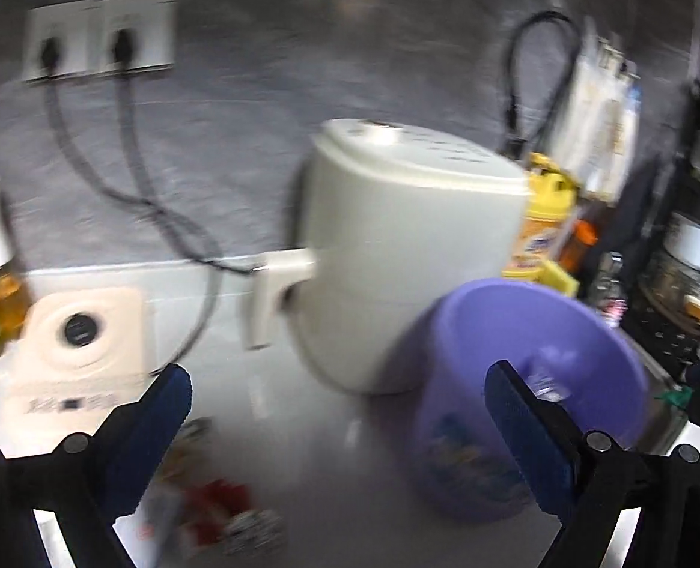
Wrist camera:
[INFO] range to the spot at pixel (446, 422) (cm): 24.6
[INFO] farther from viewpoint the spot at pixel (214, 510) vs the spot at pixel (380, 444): spot at pixel (380, 444)
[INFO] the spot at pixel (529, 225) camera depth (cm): 56.6
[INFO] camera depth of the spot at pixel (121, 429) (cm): 7.0
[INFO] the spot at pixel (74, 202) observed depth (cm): 35.0
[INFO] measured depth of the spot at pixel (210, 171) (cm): 40.7
